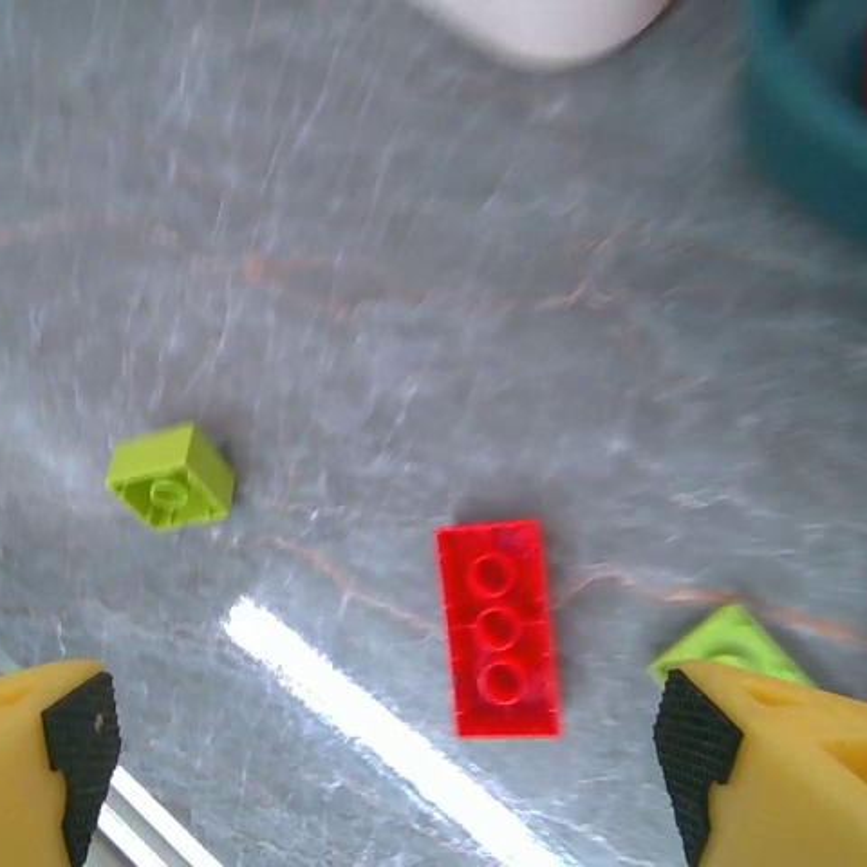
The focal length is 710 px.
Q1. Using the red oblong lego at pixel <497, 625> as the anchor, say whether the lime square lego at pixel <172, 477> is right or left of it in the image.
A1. Left

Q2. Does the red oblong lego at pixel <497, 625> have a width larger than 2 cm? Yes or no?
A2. Yes

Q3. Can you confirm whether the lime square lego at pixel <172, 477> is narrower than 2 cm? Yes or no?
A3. No

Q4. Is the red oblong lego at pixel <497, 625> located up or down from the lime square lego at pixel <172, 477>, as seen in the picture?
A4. Down

